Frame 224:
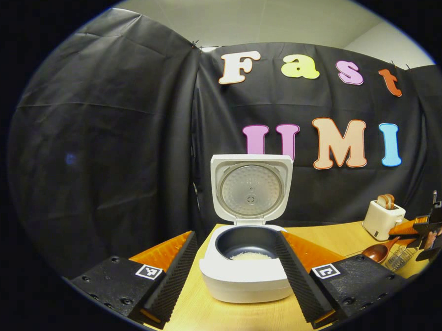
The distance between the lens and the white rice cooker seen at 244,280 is 0.203 meters.
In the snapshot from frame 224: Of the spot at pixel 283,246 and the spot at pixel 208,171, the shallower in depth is the spot at pixel 283,246.
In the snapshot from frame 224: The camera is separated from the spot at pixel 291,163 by 0.385 meters.
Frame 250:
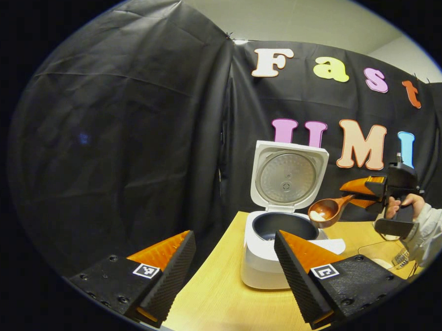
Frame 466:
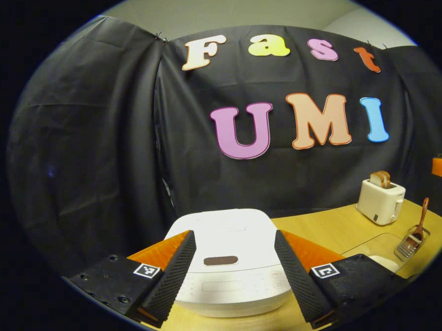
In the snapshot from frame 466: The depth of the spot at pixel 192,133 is 0.767 meters.
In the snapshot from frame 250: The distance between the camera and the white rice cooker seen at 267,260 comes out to 0.232 meters.
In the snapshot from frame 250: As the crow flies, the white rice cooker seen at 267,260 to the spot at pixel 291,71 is 1.064 meters.
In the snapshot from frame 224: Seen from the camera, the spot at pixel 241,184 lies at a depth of 0.436 meters.
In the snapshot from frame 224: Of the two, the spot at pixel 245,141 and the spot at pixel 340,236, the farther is the spot at pixel 245,141.
